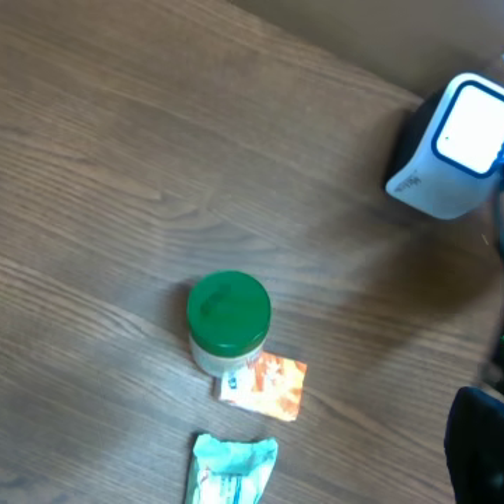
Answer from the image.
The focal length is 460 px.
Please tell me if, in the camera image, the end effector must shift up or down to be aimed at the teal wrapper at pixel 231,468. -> down
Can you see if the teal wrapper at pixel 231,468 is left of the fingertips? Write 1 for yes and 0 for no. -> 0
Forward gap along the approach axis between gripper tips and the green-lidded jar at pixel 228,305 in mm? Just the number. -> 229
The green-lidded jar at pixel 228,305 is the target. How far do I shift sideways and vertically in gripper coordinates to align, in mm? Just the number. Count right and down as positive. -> 32, 121
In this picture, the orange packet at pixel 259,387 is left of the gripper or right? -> right
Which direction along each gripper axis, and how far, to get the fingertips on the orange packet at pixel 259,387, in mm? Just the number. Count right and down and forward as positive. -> 64, 213, 240
